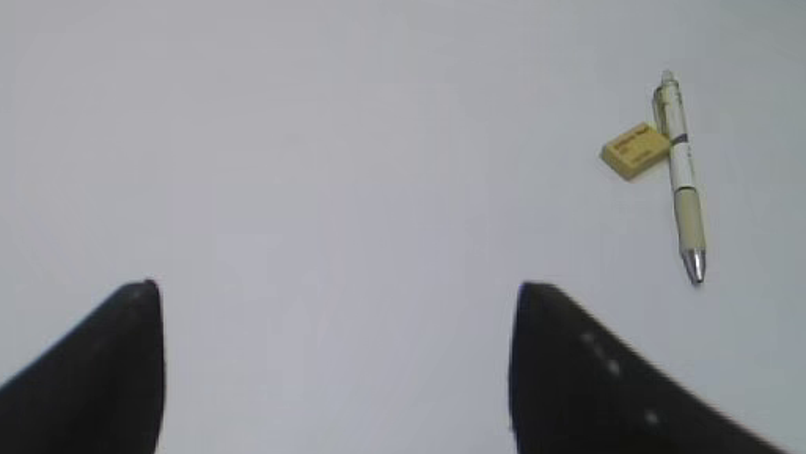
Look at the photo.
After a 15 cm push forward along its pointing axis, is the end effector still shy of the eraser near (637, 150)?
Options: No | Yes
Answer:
Yes
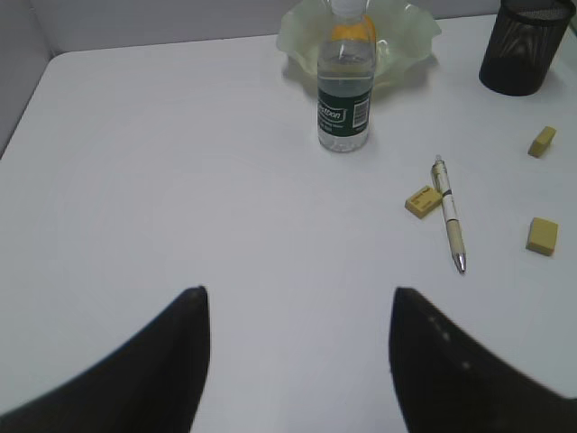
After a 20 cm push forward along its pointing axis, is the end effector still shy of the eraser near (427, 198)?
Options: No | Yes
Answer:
Yes
